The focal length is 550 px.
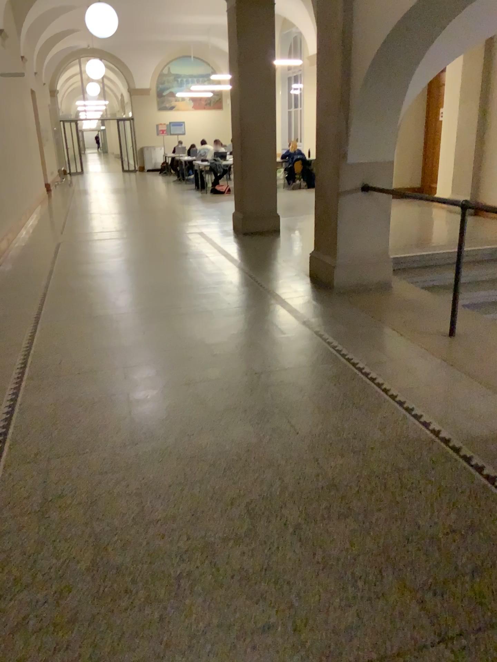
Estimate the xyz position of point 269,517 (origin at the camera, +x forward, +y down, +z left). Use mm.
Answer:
(2148, 759, -85)

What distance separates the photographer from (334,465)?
8.11 ft

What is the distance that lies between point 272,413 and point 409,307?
2086 millimetres

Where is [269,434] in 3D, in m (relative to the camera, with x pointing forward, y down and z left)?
(2.75, 0.56, -0.11)

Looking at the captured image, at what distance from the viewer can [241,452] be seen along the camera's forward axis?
103 inches

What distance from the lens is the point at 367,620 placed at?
5.54 ft

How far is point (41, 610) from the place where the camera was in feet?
5.78

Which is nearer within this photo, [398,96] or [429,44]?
[429,44]

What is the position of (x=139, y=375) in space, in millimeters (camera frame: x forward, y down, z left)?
(3463, 324, 680)

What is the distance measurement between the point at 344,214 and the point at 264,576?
12.1 ft

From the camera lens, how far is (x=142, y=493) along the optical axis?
233 centimetres

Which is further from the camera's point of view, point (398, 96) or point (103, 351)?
point (398, 96)

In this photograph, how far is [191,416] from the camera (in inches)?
116

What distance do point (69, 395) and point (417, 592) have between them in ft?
7.21

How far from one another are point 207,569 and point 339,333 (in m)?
2.40

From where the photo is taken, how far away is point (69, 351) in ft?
12.7

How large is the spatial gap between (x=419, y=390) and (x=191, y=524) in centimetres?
161

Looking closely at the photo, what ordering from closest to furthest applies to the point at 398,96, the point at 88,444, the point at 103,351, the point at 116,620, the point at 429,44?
1. the point at 116,620
2. the point at 88,444
3. the point at 103,351
4. the point at 429,44
5. the point at 398,96

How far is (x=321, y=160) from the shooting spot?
16.1ft

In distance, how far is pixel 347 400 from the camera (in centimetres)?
305

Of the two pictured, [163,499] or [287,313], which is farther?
[287,313]

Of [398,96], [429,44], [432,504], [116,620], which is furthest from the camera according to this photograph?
[398,96]

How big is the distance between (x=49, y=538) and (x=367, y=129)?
13.3ft
